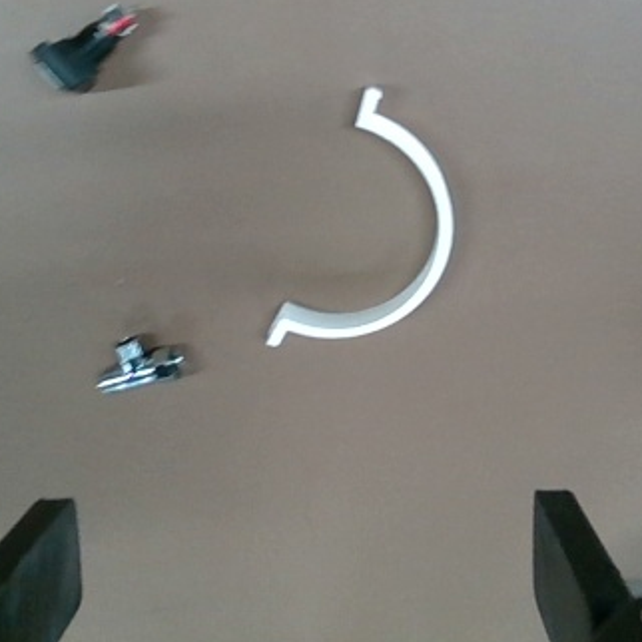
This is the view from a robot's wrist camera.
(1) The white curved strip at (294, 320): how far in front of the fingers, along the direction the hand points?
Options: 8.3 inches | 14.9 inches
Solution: 14.9 inches
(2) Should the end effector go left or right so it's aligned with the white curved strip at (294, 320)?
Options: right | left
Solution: left
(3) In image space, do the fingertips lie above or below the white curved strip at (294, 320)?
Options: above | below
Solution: below
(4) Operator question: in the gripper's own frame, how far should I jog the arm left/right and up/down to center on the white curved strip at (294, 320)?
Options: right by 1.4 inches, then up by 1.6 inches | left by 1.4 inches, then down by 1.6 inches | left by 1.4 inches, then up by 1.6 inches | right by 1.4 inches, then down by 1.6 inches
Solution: left by 1.4 inches, then down by 1.6 inches
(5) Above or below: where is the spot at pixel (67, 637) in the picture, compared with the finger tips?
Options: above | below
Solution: below
